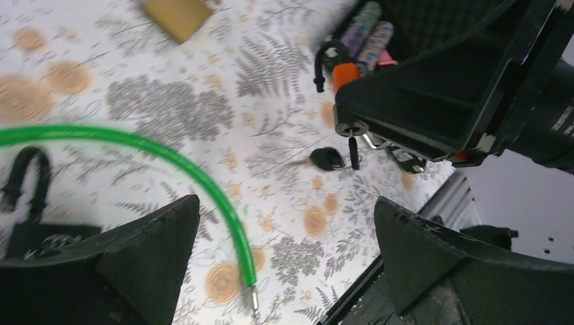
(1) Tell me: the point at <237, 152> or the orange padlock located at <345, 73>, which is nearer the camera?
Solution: Measured from the camera, the closer of the point at <237, 152> and the orange padlock located at <345, 73> is the orange padlock located at <345, 73>.
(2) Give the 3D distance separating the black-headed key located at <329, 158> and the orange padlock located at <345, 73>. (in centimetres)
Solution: The segment joining the black-headed key located at <329, 158> and the orange padlock located at <345, 73> has a length of 24.1 cm.
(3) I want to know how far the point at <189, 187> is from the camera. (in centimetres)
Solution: The camera sees the point at <189, 187> at a depth of 29.9 cm.
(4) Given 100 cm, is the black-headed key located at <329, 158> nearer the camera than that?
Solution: Yes
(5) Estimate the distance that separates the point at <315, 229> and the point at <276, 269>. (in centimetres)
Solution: The direct distance between the point at <315, 229> and the point at <276, 269> works out to 8.1 cm.
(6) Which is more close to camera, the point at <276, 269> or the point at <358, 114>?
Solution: Between the point at <358, 114> and the point at <276, 269>, the nearer to the camera turns out to be the point at <358, 114>.
